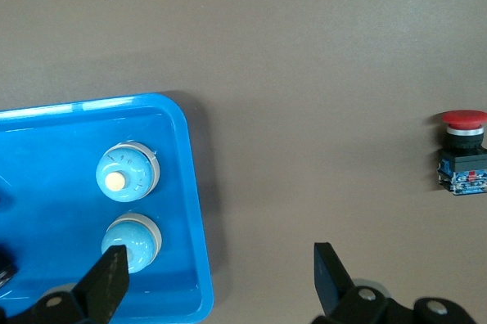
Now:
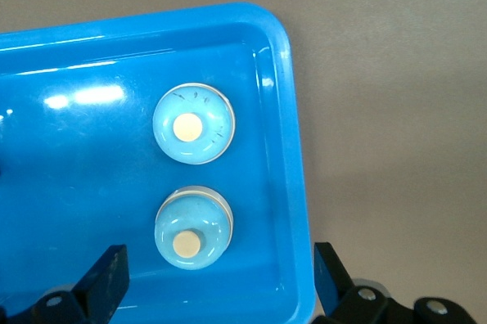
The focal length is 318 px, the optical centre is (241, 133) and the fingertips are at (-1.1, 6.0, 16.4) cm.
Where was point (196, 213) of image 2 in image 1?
[127, 236]
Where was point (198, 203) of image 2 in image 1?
[129, 228]
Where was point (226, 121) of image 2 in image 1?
[145, 174]
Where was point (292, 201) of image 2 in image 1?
[193, 228]
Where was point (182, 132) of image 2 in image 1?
[111, 185]
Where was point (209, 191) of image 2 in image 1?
[142, 218]
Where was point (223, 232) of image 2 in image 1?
[147, 248]
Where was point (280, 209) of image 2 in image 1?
[191, 232]
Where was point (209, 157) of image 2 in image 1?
[134, 198]
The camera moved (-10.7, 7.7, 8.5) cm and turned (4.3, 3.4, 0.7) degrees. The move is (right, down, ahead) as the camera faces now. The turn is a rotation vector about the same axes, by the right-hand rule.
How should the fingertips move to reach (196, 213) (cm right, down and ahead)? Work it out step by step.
Same point in image 1: (127, 236)
Lens distortion: small
With the camera's turn undone = (127, 236) rotated by (-4.3, -3.4, -0.7) degrees = (103, 268)
Shift in x = 103 − 196 = -93 px
Pixels from centre = 103 − 241 = -138 px
Depth = (focal length × move right − pixels from centre × move ahead) / shift = (318 × (-10.7) − (-138) × 8.5) / (-93) = (-3402.6 − (-1173)) / (-93) = -2229.6 / (-93) = 24.0 cm
Right of the camera = (x − centre x) × depth / focal length = (196 − 241) × 24.0 / 318 = -3.4 cm
Down from the camera = (y − centre y) × depth / focal length = (213 − 133) × 24.0 / 318 = 6.0 cm
Offset = (right, down, depth) − fingertips = (-3.4, 6.0, 24.0) − (-1.1, 6.0, 16.4) = (-2.3, 0.0, 7.6) cm
Between the fingers? no
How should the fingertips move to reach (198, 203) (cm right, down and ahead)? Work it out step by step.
Same point in image 1: (129, 228)
Lens distortion: small
With the camera's turn undone = (129, 228) rotated by (-4.3, -3.4, -0.7) degrees = (105, 259)
Shift in x = 105 − 198 = -93 px
Pixels from centre = 105 − 241 = -136 px
Depth = (focal length × move right − pixels from centre × move ahead) / shift = (318 × (-10.7) − (-136) × 8.5) / (-93) = (-3402.6 − (-1156)) / (-93) = -2246.6 / (-93) = 24.2 cm
Right of the camera = (x − centre x) × depth / focal length = (198 − 241) × 24.2 / 318 = -3.3 cm
Down from the camera = (y − centre y) × depth / focal length = (203 − 133) × 24.2 / 318 = 5.3 cm
Offset = (right, down, depth) − fingertips = (-3.3, 5.3, 24.2) − (-1.1, 6.0, 16.4) = (-2.2, -0.7, 7.8) cm
Between the fingers? no
